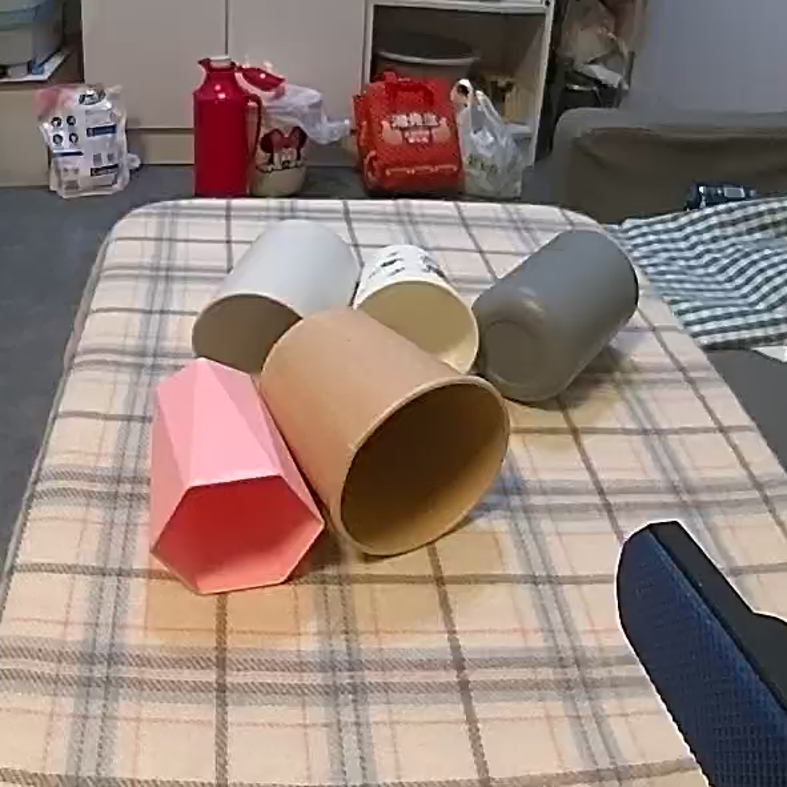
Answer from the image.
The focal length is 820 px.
- If the arm swaps the places of the pink hexagonal cup at (231, 508) and the brown paper cup at (424, 453), which way does the pink hexagonal cup at (231, 508) travel in the image, left or right?
[A] left
[B] right
- B
- Trimming the picture from its left side, which would disappear sooner: the white cup at (401, 290) or the pink hexagonal cup at (231, 508)?
[A] the white cup
[B] the pink hexagonal cup
- B
